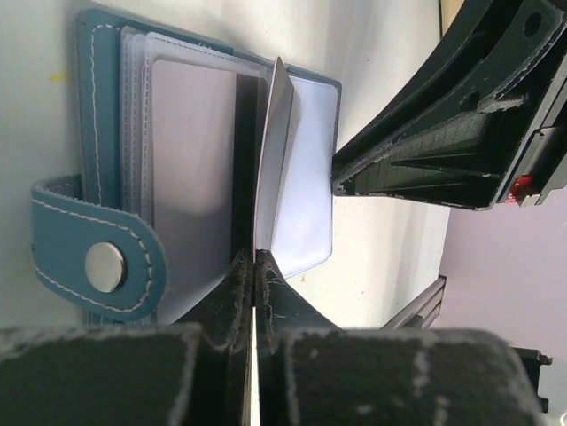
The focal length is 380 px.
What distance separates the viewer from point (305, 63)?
0.625 feet

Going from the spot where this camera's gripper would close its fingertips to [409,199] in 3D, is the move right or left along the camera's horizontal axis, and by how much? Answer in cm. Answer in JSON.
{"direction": "right", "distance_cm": 7.8}

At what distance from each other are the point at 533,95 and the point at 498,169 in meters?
0.040

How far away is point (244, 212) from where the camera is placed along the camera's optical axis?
145mm

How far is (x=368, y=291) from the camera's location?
0.345 m

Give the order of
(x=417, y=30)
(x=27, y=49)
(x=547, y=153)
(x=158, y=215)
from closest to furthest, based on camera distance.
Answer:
1. (x=27, y=49)
2. (x=158, y=215)
3. (x=547, y=153)
4. (x=417, y=30)

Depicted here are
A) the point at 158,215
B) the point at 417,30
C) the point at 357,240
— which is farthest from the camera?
the point at 417,30

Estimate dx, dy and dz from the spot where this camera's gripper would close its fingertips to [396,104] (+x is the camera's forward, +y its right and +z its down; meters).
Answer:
(0.047, 0.068, -0.073)

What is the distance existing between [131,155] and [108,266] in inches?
1.77

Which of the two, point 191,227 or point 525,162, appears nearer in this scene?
point 191,227

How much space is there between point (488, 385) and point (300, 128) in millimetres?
157

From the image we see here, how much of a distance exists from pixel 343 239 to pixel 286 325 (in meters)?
0.197

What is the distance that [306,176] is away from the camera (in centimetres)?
19.1

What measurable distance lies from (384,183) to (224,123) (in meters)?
0.108

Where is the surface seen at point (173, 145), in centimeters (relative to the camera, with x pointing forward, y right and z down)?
(11.1, -3.3, -2.0)

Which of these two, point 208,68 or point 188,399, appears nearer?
point 188,399

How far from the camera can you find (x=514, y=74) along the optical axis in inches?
5.70

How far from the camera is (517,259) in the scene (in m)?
0.667

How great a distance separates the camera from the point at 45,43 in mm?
88

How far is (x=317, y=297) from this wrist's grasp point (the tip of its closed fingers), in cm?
11.4

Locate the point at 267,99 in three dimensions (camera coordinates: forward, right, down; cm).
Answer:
(14.6, -0.7, -4.3)

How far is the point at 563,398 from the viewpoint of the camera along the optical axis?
0.346 m

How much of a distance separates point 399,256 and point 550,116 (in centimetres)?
27.0

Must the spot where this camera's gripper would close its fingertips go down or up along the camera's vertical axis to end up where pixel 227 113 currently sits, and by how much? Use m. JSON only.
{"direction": "up", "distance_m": 0.052}

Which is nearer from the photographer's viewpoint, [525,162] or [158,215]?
[158,215]

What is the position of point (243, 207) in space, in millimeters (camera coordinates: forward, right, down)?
(144, -16, -2)

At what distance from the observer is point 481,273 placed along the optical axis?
0.696 meters
